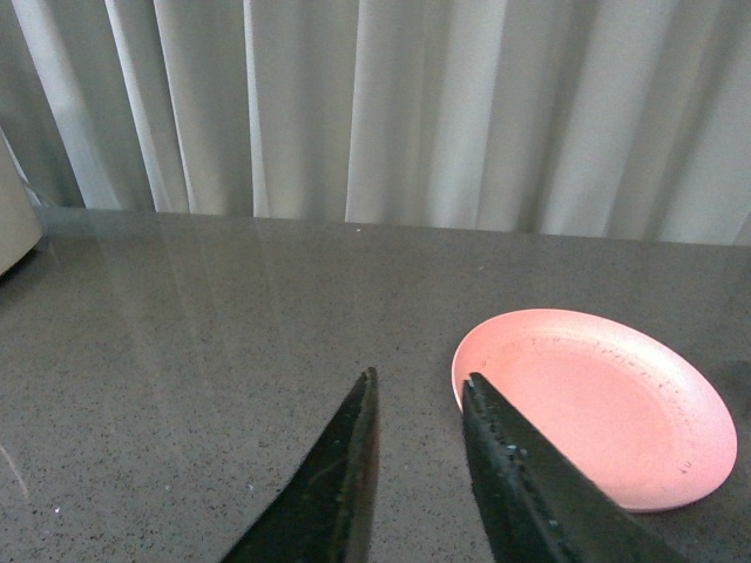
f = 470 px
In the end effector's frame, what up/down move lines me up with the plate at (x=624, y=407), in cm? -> 22.8 centimetres down
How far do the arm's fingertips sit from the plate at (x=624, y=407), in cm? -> roughly 38.5 centimetres
